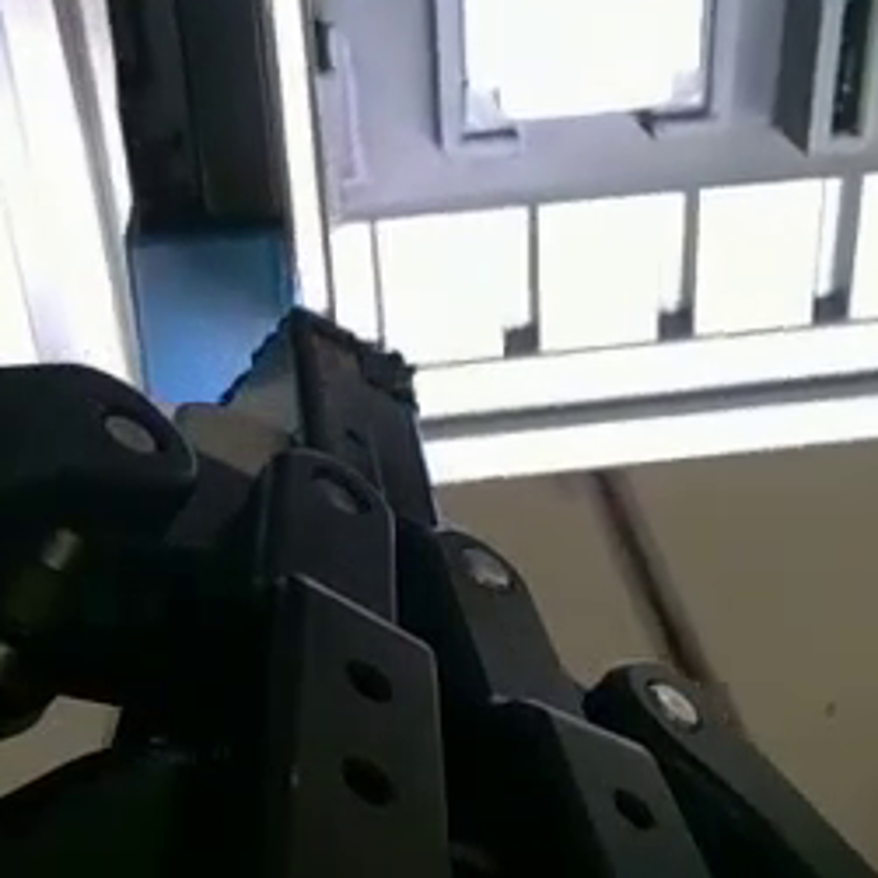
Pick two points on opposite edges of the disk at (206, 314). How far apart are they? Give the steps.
Physical span: about 1.9 cm
Opposite edges: (139, 321), (292, 307)
Span in the image = sqrt((292 - 139)^2 + (321 - 307)^2) = 154 px
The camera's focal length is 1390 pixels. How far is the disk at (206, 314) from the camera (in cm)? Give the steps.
Depth = focal length * physical span / span in the image = 1390 * 1.9 / 154 = 17.1 cm
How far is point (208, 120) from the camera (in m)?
0.162
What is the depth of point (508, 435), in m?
0.364
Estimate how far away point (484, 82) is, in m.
0.295
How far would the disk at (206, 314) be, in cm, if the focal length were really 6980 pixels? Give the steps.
Depth = focal length * physical span / span in the image = 6980 * 1.9 / 154 = 86.1 cm
